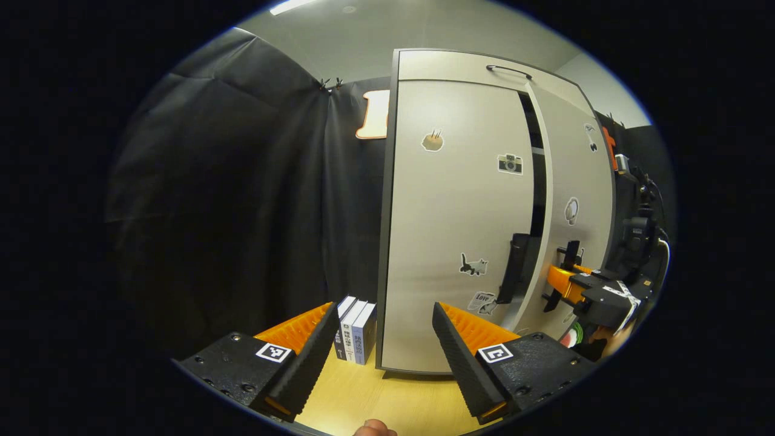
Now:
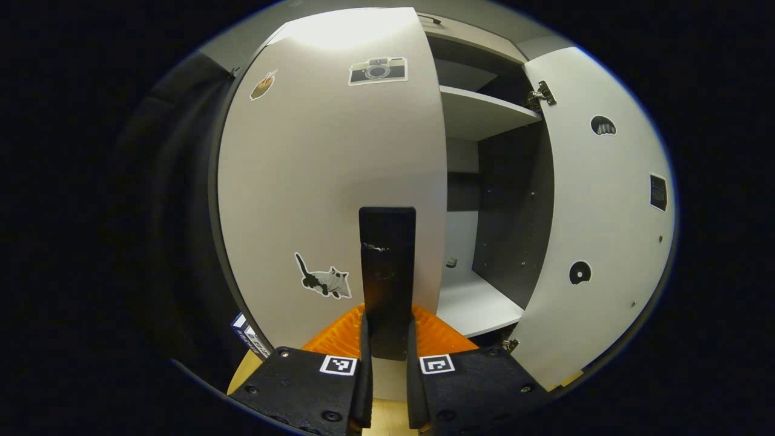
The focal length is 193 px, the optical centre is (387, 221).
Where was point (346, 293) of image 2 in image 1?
[483, 272]
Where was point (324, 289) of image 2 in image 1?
[472, 271]
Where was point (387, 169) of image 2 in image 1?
[512, 217]
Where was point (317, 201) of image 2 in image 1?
[482, 228]
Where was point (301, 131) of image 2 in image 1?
[477, 193]
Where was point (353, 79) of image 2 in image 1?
[499, 166]
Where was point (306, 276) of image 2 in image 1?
[464, 265]
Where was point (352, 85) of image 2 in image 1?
[499, 171]
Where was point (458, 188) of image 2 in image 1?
hidden
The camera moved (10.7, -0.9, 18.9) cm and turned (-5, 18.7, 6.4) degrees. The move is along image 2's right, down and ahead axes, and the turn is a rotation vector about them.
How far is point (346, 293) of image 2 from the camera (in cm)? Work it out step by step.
In image 1: (483, 272)
Lens distortion: too large to triangulate
Depth by eye ≈ 15.8 cm
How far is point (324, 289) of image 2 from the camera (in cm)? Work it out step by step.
In image 1: (472, 271)
Lens distortion: too large to triangulate
Depth by eye ≈ 15.5 cm
